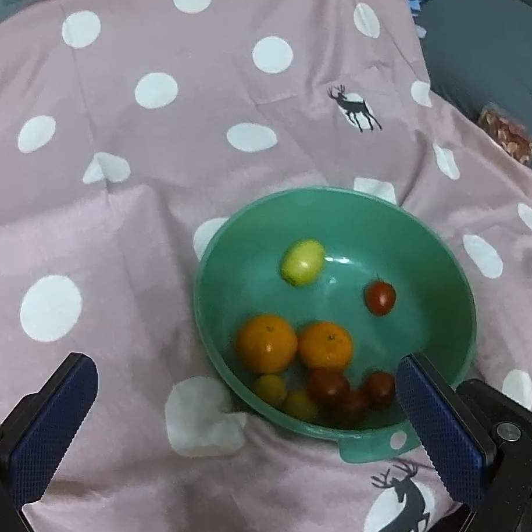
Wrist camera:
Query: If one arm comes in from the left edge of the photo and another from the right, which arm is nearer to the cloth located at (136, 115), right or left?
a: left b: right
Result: a
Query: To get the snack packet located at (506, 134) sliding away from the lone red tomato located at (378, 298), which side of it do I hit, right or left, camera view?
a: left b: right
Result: a
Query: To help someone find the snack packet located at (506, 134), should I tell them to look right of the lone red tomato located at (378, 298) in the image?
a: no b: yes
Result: b
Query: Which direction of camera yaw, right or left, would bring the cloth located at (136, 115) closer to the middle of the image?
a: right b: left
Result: b
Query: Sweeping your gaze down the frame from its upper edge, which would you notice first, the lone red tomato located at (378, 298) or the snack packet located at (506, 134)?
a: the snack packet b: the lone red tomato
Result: a
